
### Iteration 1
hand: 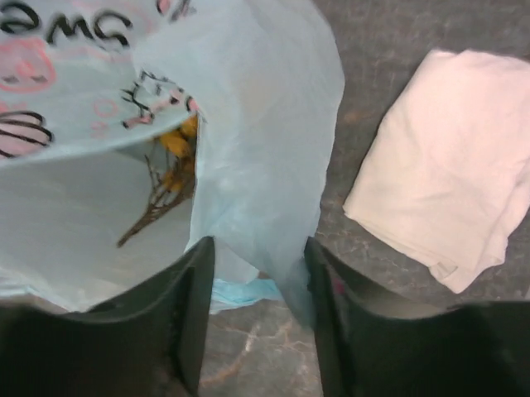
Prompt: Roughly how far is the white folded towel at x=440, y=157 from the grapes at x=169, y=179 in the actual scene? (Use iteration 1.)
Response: Around 302 mm.


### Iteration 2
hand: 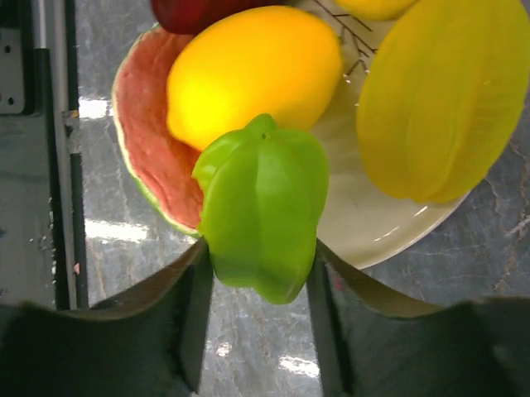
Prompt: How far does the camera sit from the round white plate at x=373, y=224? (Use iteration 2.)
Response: Around 184 mm.

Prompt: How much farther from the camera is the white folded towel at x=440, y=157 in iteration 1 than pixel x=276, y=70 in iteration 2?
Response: 214 mm.

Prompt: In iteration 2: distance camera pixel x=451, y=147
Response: Around 130 mm.

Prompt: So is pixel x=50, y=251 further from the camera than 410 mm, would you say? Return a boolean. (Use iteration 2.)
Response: False

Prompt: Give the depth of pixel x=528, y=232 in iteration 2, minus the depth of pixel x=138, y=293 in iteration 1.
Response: 85 mm.

